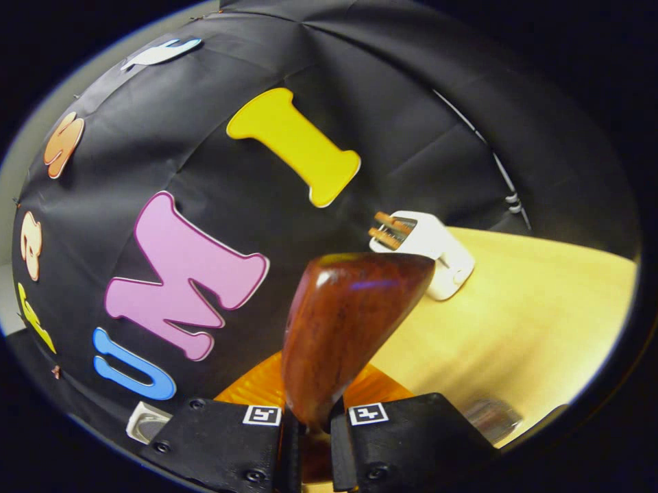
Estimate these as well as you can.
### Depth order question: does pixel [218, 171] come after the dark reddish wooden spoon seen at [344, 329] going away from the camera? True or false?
true

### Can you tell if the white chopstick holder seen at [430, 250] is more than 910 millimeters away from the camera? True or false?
false

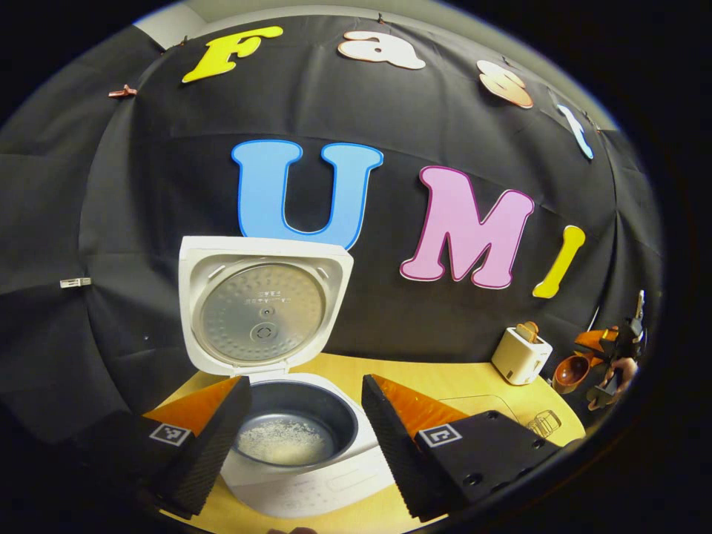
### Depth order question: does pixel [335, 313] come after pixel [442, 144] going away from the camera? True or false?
false

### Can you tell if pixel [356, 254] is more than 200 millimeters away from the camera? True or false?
true

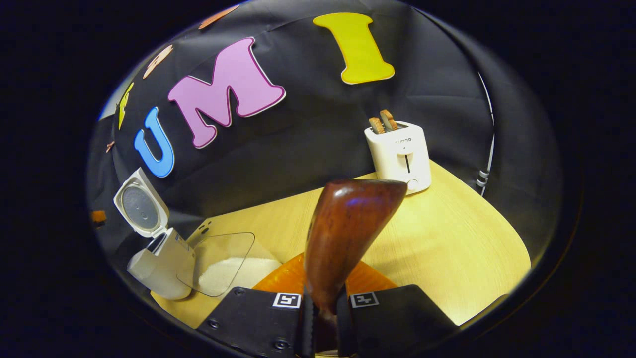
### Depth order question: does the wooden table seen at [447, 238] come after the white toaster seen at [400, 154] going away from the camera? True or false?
false

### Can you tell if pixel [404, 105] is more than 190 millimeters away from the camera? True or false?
true

